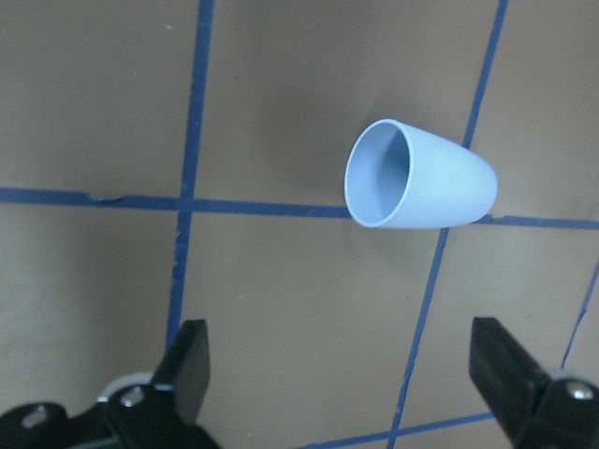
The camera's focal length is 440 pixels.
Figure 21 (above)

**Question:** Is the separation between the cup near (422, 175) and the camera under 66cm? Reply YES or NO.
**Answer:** YES

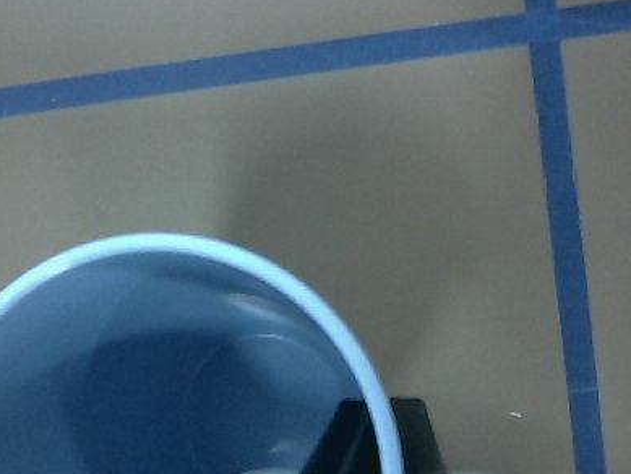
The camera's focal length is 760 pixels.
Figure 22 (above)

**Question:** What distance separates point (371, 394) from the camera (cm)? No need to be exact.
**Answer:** Its depth is about 13cm.

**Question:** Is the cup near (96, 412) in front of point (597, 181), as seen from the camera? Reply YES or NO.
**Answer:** YES

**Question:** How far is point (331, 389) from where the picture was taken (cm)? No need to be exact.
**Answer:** I'd estimate 23cm.

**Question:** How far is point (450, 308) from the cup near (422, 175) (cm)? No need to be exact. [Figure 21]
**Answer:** Estimated: 21cm.

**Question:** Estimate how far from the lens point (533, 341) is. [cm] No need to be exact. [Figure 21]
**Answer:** Close to 51cm.

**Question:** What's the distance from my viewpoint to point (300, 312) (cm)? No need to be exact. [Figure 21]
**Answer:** Looks like 38cm.

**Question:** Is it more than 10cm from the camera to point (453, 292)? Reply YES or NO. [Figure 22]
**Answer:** YES

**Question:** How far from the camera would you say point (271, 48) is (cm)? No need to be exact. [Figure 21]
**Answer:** 31cm.

